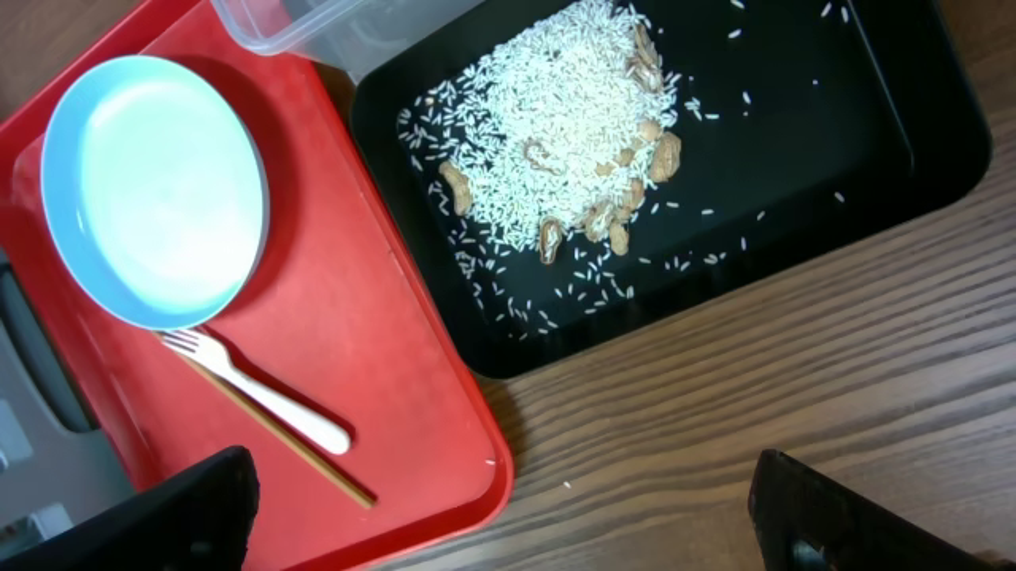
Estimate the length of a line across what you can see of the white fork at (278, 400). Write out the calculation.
Real size ≈ 15.9 cm
Edges: (173, 331), (349, 446)
Size in the image = sqrt((349 - 173)^2 + (446 - 331)^2) = 210 px
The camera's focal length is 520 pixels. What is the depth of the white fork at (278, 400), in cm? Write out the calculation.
Depth = focal length * real size / size in the image = 520 * 15.9 / 210 = 39.4 cm
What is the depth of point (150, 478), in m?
0.410
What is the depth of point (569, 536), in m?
0.339
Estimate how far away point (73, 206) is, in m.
0.375
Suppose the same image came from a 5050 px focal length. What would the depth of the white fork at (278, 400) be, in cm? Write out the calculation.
Depth = focal length * real size / size in the image = 5050 * 15.9 / 210 = 382.4 cm
